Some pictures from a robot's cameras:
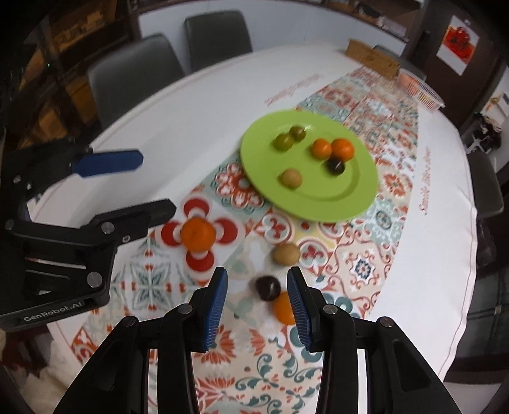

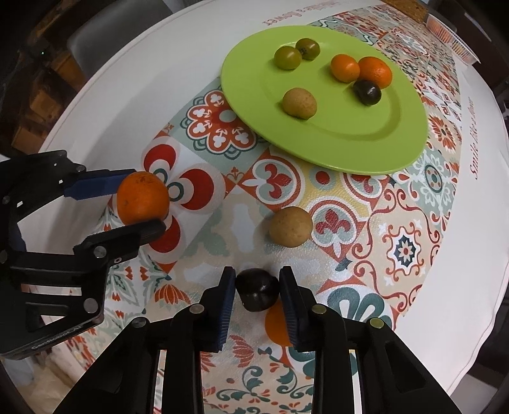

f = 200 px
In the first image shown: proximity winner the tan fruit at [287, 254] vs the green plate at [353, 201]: tan fruit
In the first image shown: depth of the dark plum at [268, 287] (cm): 19.4
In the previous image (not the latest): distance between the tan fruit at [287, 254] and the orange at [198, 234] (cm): 9.8
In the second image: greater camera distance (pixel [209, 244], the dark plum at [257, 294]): pixel [209, 244]
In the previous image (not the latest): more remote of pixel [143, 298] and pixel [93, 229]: pixel [143, 298]
